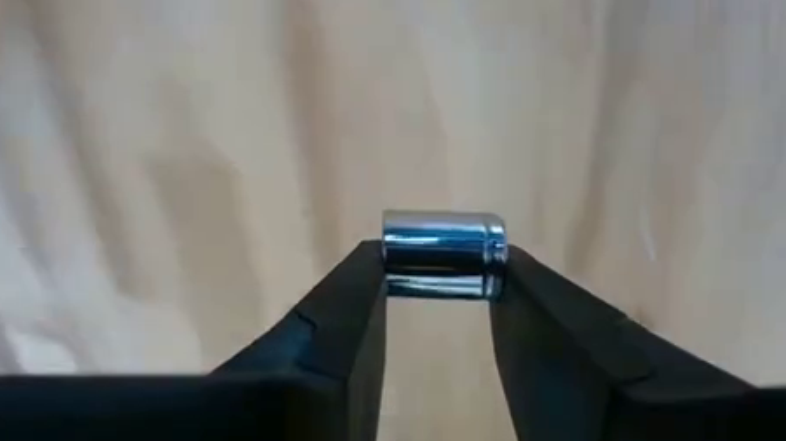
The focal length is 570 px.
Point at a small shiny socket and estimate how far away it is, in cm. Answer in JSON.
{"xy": [443, 246], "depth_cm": 9.4}
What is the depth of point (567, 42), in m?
0.173
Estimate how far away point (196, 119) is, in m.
0.221
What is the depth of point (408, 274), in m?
0.096
